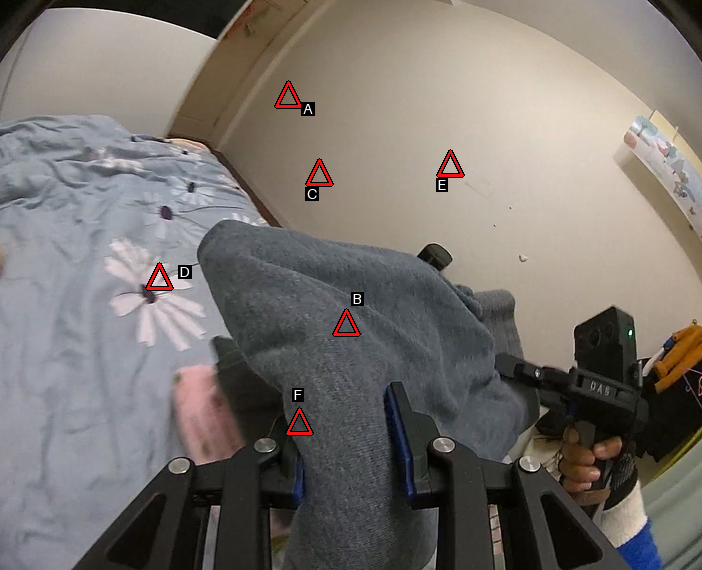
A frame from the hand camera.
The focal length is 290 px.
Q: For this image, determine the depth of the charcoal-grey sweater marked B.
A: ~10.7 cm
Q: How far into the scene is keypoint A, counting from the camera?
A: ~209.8 cm
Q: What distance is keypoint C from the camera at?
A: ~196.3 cm
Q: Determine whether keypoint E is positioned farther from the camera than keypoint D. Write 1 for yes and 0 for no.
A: 1
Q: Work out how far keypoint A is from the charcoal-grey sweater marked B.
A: ~268.0 cm
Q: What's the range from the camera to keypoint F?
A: ~7.8 cm
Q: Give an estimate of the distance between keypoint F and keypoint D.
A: ~52.6 cm
